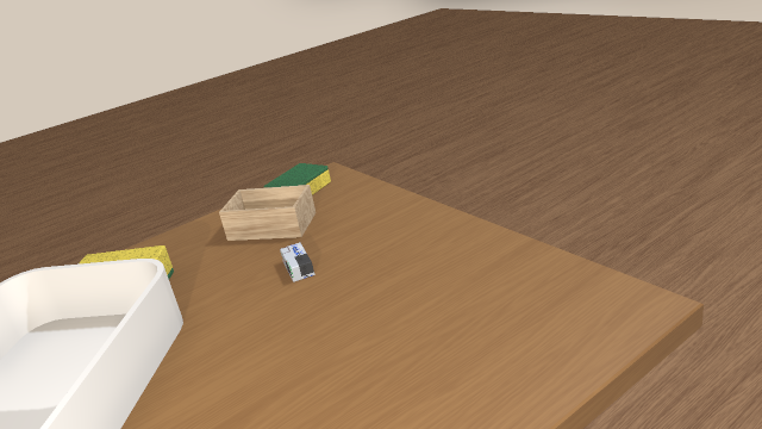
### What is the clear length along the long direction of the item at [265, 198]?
4.0 inches

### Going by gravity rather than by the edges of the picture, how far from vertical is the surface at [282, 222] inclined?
0 degrees

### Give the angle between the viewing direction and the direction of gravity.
64 degrees

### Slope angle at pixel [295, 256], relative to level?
0 degrees

